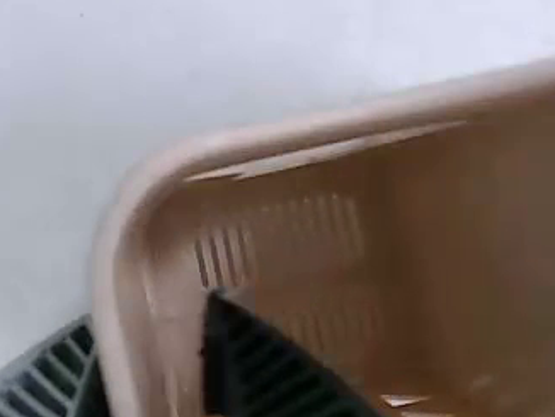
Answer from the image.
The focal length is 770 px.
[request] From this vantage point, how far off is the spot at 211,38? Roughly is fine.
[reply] 276 millimeters
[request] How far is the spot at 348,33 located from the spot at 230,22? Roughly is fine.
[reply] 42 millimeters
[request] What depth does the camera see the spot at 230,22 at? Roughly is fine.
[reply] 277 millimeters
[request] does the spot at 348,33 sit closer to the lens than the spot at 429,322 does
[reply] no
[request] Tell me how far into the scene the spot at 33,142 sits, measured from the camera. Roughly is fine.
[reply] 263 millimeters
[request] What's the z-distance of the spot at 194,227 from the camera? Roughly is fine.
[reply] 246 millimeters
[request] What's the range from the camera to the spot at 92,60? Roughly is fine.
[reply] 270 millimeters
